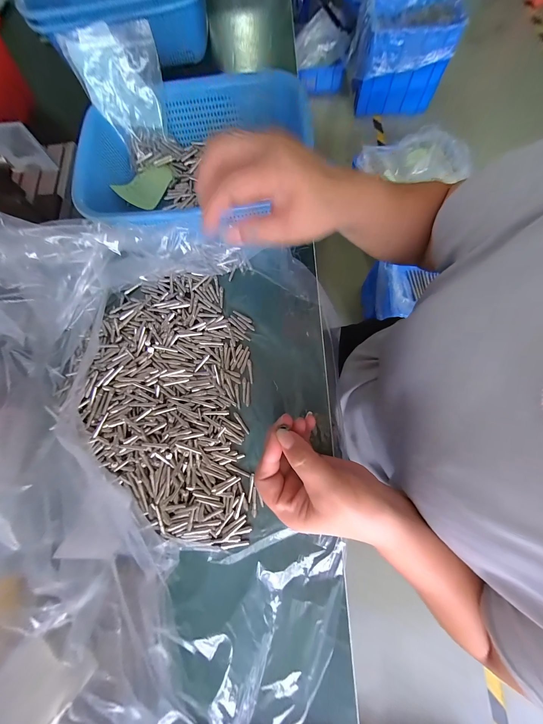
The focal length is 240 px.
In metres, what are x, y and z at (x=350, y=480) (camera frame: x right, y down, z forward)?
(0.067, 0.100, 0.205)

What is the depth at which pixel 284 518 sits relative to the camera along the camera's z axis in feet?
0.664

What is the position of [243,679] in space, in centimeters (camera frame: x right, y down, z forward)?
(-2.2, 24.7, 19.0)

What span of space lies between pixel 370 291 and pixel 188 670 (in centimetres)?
118.3

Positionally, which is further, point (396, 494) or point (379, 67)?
point (379, 67)

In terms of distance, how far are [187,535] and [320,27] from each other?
8.003ft

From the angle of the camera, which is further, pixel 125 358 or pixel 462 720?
pixel 462 720

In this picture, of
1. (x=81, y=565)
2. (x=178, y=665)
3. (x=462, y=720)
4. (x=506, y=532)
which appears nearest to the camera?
(x=506, y=532)

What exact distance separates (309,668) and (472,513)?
7.69 inches

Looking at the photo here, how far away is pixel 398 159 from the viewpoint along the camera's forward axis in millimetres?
1022

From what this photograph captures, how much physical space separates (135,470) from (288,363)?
0.209 metres

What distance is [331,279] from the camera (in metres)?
1.098

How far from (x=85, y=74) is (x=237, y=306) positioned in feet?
1.047

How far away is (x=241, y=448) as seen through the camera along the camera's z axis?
278 mm

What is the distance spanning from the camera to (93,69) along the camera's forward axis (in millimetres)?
284

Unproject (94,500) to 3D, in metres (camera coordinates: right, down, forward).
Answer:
(-0.203, 0.158, 0.279)

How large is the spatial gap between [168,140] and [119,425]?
40.7cm

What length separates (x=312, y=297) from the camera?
0.309 m

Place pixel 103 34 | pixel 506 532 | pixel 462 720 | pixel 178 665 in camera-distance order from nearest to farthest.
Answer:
pixel 506 532, pixel 178 665, pixel 103 34, pixel 462 720

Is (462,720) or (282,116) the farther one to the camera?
(462,720)

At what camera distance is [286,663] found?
21.4 cm

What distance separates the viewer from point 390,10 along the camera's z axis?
4.113ft

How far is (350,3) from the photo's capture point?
1.443 m
